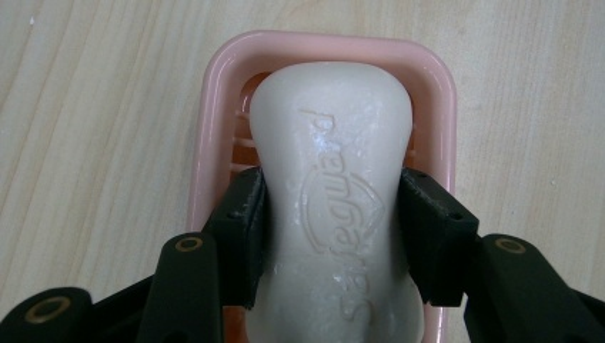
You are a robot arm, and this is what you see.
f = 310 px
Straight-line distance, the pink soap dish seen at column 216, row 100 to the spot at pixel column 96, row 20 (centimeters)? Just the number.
8.5
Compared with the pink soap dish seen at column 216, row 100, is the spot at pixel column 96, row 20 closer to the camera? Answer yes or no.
No.
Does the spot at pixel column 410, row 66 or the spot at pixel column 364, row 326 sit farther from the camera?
spot at pixel column 410, row 66
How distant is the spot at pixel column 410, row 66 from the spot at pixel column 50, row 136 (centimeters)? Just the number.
15.1
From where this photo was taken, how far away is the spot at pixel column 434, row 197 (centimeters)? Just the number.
7.6
